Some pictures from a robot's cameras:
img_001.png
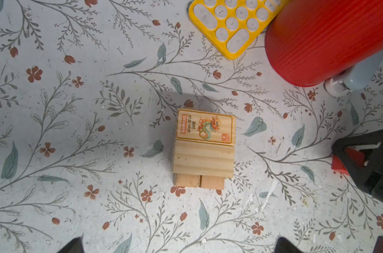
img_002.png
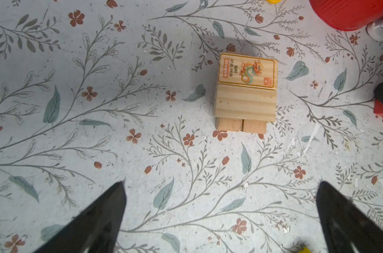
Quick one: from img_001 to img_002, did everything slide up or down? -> up
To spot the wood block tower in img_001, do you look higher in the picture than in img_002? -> no
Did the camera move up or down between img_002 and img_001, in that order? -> up
